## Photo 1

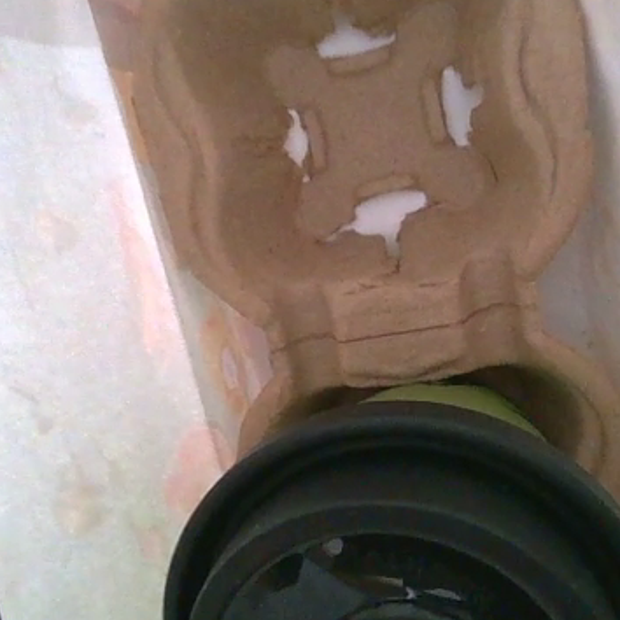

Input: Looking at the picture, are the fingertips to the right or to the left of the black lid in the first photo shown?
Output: left
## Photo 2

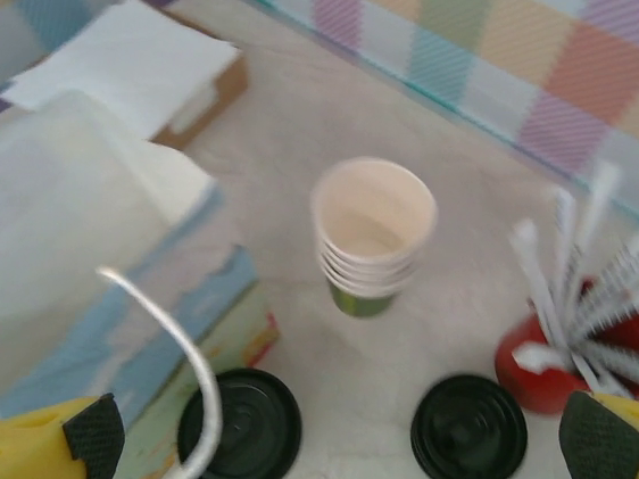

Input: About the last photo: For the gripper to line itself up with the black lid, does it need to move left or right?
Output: right
